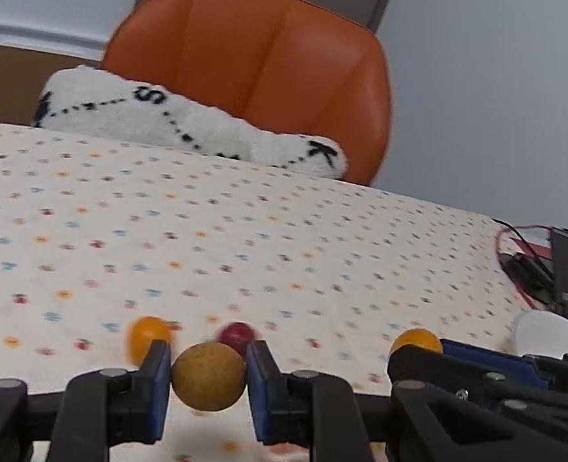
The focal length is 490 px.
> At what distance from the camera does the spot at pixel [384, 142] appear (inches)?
Approx. 29.2 in.
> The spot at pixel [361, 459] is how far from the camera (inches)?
Approx. 2.8 in.
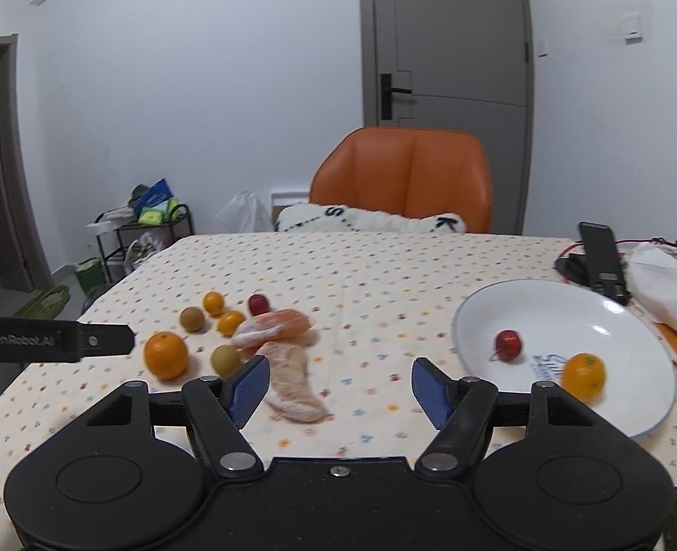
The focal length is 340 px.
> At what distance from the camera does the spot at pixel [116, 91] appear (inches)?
Approx. 61.6 in.
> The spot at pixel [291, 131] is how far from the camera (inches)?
Approx. 64.6 in.
